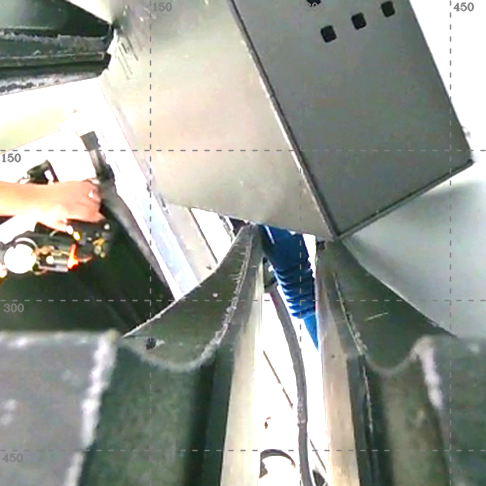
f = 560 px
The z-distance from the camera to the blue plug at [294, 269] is 0.134 m.
